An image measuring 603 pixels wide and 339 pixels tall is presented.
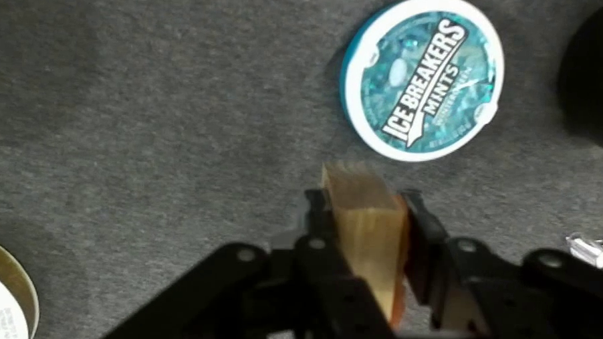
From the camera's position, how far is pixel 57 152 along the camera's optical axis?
228 mm

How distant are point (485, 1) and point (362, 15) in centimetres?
6.0

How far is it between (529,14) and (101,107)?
0.694 ft

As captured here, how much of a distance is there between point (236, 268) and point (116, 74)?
14.4 cm

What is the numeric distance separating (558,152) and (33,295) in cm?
29.3

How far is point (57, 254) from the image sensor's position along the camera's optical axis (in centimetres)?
24.6

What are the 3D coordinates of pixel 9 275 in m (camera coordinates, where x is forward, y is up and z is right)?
(0.233, -0.052, -0.143)

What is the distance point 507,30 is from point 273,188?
141mm

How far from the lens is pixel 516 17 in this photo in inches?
9.71

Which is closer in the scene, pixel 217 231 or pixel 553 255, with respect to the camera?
pixel 553 255

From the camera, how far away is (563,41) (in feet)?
0.840

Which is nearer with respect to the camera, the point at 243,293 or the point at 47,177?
the point at 243,293

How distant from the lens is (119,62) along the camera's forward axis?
8.63 inches

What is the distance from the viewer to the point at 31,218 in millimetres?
237

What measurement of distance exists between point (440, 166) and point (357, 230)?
0.135 m

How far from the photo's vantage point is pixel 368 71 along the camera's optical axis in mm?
224

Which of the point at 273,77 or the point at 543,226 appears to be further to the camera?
the point at 543,226

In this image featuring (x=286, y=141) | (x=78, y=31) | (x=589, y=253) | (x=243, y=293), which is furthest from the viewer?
(x=589, y=253)

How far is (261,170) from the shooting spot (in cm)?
25.1

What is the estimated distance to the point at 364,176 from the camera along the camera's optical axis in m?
0.182

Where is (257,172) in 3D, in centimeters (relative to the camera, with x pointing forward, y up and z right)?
(25.1, -0.2, -2.3)

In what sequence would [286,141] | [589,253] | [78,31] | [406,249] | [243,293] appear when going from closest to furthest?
1. [243,293]
2. [406,249]
3. [78,31]
4. [286,141]
5. [589,253]

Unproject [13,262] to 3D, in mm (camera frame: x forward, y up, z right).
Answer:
(241, -47, -145)
